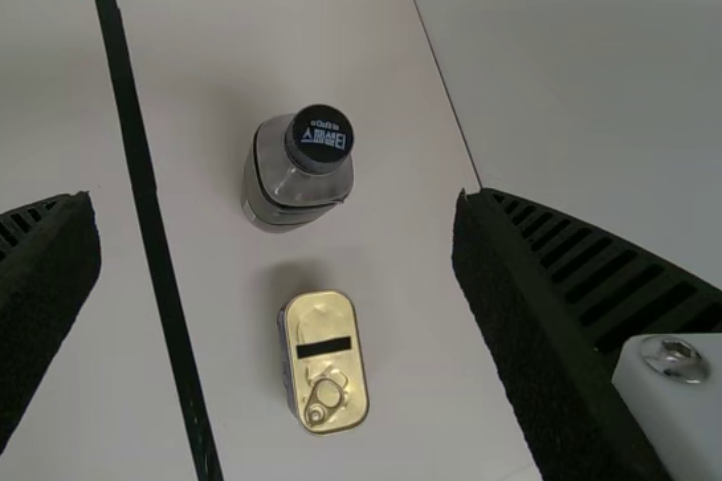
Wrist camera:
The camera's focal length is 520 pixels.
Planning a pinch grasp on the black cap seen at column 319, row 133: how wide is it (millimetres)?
About 41 millimetres, judging by the image.
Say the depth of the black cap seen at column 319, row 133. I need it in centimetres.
About 31.0 centimetres.
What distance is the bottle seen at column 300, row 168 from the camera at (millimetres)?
The camera is 317 millimetres from the bottle seen at column 300, row 168.
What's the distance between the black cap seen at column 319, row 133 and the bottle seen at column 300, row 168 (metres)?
Just about 0.025 metres.
